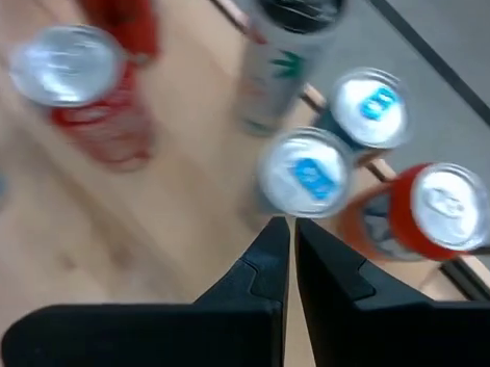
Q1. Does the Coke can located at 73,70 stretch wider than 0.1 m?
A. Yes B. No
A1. B

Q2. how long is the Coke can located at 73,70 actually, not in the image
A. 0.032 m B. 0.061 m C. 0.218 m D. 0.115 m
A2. D

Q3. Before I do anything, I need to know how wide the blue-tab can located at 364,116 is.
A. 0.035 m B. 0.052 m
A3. B

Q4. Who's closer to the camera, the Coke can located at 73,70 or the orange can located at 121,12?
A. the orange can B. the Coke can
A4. B

